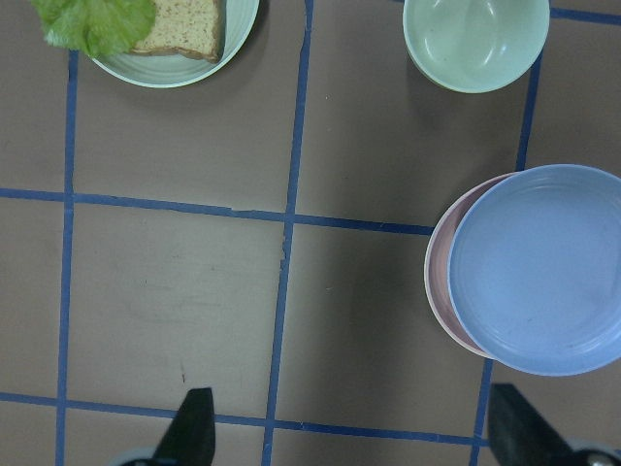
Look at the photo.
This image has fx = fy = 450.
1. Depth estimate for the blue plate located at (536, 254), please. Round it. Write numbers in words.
forty-nine centimetres
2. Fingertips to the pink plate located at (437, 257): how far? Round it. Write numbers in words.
thirty-four centimetres
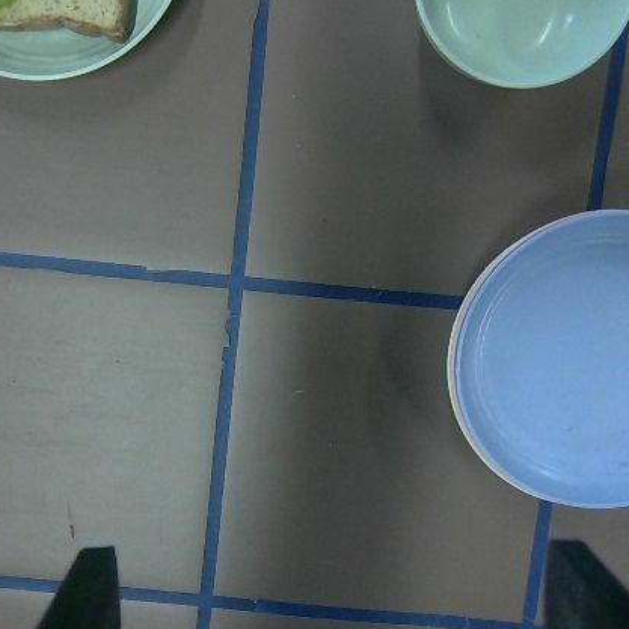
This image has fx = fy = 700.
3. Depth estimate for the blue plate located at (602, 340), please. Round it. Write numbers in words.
fifty centimetres
